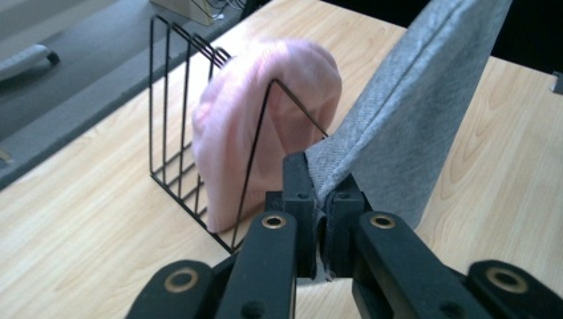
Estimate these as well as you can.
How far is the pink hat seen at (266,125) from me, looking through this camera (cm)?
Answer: About 24.4 cm.
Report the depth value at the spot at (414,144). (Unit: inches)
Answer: About 6.0 in.
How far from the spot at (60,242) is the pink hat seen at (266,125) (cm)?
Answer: About 29.3 cm.
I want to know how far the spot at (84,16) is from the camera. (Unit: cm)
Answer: About 115.6 cm.
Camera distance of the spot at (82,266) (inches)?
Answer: About 12.5 in.
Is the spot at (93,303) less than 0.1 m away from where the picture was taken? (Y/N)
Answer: N.
